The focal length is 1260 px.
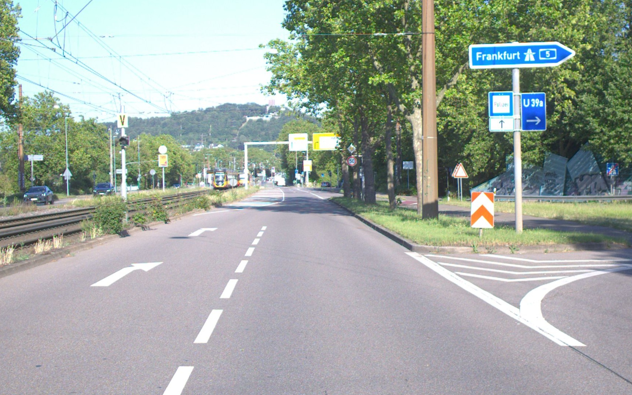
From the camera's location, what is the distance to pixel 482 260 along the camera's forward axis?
80.7 ft

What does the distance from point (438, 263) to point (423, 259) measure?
3.22ft

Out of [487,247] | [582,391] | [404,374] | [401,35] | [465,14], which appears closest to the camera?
[582,391]

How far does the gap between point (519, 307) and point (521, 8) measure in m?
26.2

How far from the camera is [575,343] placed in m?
12.2

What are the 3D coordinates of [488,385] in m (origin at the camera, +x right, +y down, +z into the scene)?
(1.32, 1.43, 9.63)

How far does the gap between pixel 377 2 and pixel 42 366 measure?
120ft

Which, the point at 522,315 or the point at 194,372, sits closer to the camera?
the point at 194,372

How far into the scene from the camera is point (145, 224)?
120 feet

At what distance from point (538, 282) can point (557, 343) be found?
7.69 metres

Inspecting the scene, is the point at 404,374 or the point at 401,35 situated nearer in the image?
the point at 404,374

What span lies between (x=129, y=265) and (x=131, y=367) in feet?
39.8

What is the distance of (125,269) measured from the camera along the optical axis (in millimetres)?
21596

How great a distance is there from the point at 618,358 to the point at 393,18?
35.5 m

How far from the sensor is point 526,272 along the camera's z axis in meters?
21.4

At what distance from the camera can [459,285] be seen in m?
18.8

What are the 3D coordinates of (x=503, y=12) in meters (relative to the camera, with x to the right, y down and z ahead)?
(6.13, -6.02, 41.22)

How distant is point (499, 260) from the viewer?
2450cm

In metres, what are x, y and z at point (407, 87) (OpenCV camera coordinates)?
(3.49, -4.15, 47.77)

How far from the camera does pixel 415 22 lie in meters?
45.2

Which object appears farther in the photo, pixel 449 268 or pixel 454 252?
pixel 454 252

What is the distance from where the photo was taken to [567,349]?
38.5ft

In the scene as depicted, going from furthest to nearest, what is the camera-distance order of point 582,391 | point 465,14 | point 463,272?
1. point 465,14
2. point 463,272
3. point 582,391
